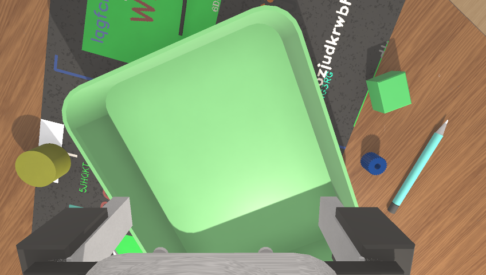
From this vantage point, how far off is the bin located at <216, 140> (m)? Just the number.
0.304
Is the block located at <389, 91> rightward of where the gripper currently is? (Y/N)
Y
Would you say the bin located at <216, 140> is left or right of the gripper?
left
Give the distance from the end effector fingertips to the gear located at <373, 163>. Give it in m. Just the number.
0.228
